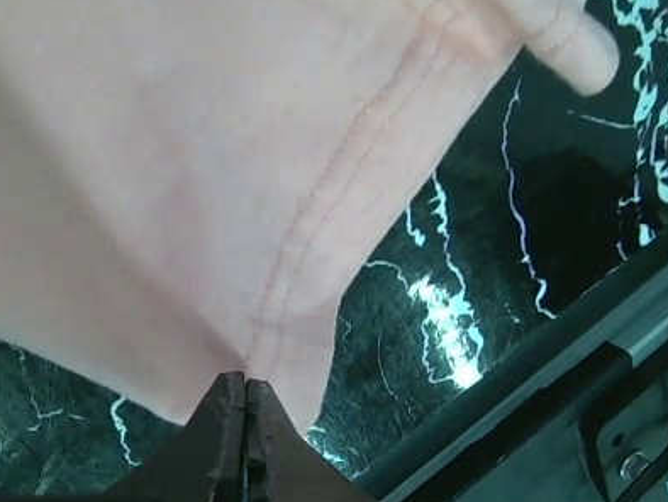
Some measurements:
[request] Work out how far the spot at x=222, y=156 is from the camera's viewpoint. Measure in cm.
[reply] about 15.3cm
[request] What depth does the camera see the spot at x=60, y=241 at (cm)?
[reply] about 13.8cm
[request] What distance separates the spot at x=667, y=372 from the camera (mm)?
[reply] about 278mm
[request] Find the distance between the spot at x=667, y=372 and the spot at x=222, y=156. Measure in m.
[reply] about 0.214m
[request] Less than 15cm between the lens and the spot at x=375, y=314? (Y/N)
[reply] N
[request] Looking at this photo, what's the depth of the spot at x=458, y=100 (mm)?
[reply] about 179mm
